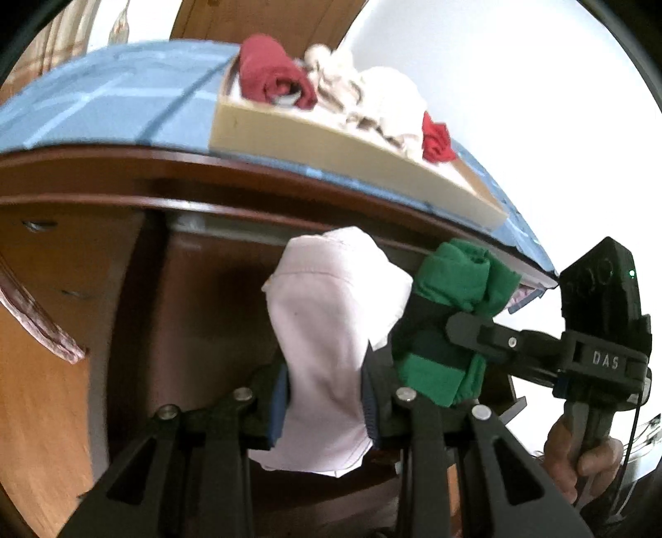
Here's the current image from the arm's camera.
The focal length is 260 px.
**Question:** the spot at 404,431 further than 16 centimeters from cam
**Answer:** no

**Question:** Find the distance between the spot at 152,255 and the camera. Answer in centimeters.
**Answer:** 20.3 centimeters

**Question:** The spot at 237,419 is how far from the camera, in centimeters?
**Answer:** 6.5 centimeters

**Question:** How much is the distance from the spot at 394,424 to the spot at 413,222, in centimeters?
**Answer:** 16.5 centimeters

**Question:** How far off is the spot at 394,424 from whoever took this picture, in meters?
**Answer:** 0.067 meters

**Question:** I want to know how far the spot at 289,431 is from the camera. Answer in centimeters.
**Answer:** 9.8 centimeters

